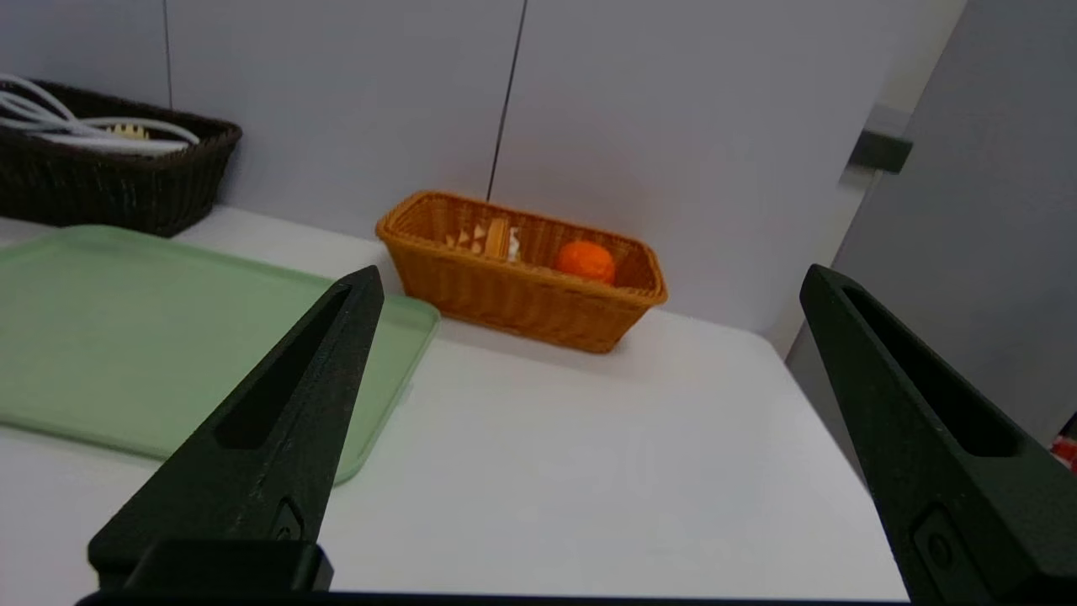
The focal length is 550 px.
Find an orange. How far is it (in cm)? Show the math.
Position in the image: (585, 259)
Edge pixels: (558, 253), (614, 266)
Size in pixels = sqrt((614 - 558)**2 + (266 - 253)**2) = 57 px
Physical size ~ 6.3 cm
Distance from the camera = focal length * physical size / size in pixels = 550 * 6.3 / 57 = 60.8 cm
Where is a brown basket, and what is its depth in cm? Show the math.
Position in the image: (540, 304)
Edge pixels: (379, 237), (652, 305)
Size in pixels = sqrt((652 - 379)**2 + (305 - 237)**2) = 281 px
Physical size ~ 25.9 cm
Distance from the camera = focal length * physical size / size in pixels = 550 * 25.9 / 281 = 50.7 cm
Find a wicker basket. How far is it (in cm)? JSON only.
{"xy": [69, 186], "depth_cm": 51.5}
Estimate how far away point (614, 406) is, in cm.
49.1
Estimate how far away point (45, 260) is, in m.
0.49
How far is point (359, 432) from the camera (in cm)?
38.4
